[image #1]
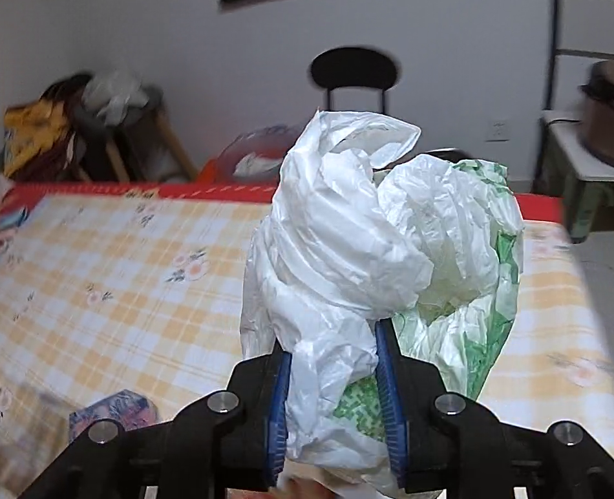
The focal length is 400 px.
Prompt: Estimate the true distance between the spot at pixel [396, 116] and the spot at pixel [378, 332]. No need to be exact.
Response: 132 centimetres

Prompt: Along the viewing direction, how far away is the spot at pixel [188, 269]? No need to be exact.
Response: 54 centimetres

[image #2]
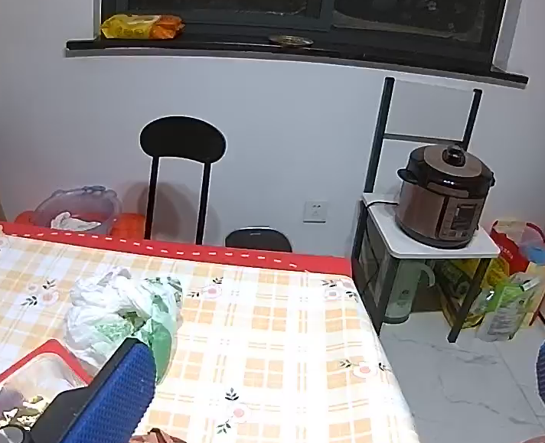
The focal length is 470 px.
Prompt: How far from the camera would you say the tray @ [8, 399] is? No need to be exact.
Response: 37 centimetres

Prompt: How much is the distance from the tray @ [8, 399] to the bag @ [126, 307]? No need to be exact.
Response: 21 centimetres

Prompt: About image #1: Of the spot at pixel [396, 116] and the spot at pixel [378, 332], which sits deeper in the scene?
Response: the spot at pixel [396, 116]

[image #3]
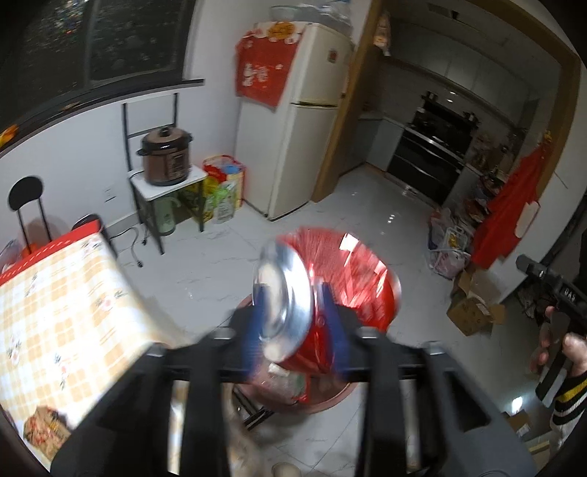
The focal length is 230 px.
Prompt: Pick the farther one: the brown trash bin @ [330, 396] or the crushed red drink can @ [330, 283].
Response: the brown trash bin

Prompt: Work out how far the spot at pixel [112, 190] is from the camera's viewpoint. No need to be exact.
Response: 105 centimetres

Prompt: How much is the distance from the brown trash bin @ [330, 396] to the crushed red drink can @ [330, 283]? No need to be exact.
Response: 31 centimetres

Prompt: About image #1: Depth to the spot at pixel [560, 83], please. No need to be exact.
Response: 105 centimetres

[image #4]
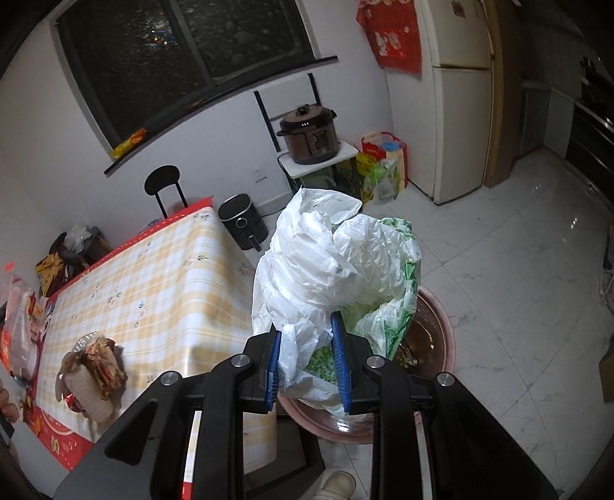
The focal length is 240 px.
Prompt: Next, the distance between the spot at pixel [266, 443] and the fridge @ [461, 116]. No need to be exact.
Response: 145 centimetres

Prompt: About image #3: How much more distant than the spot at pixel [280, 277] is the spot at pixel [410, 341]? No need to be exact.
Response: 102 centimetres

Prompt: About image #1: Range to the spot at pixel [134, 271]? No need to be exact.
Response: 56 centimetres

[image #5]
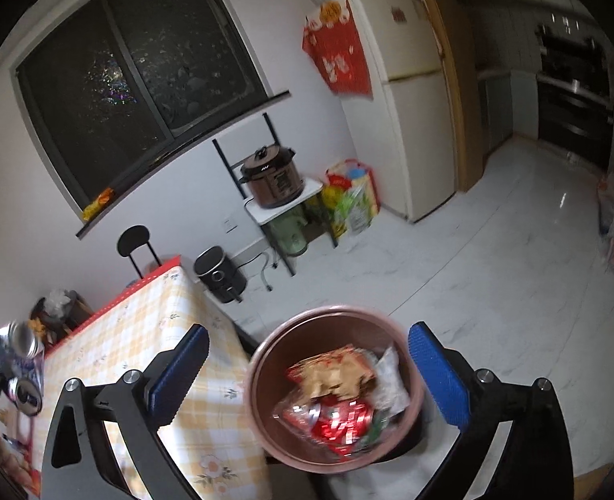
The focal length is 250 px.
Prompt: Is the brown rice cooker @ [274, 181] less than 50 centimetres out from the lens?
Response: nope

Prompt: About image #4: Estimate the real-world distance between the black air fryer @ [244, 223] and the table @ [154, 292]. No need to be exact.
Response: 98 centimetres

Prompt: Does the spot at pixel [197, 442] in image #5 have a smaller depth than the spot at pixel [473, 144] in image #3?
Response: yep

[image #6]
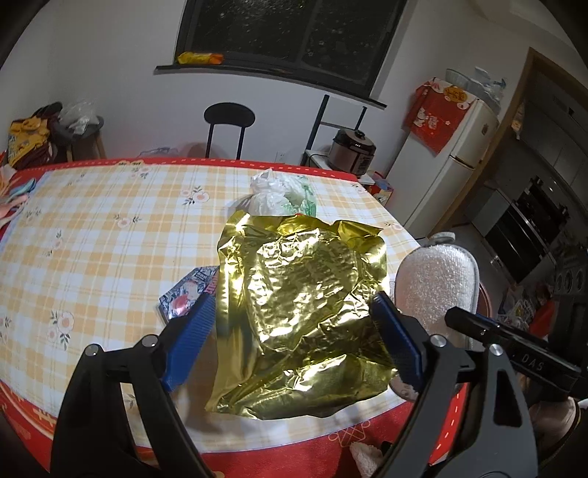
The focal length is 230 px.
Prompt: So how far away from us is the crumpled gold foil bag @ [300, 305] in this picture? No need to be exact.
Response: 11 centimetres

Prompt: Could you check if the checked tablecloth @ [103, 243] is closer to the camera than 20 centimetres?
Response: nope

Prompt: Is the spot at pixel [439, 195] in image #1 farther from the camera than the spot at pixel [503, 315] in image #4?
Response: nope

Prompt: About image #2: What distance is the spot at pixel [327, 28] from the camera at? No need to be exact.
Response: 149 centimetres

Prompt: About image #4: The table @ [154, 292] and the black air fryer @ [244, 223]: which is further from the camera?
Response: the black air fryer

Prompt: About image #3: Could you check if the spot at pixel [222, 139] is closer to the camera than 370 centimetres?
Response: yep

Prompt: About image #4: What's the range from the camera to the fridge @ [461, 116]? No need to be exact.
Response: 86 centimetres

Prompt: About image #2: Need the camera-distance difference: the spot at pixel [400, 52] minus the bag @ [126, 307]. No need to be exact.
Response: 94 centimetres

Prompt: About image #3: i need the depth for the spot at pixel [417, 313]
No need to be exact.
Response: 131 centimetres

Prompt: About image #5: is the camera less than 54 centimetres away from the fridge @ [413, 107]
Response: nope

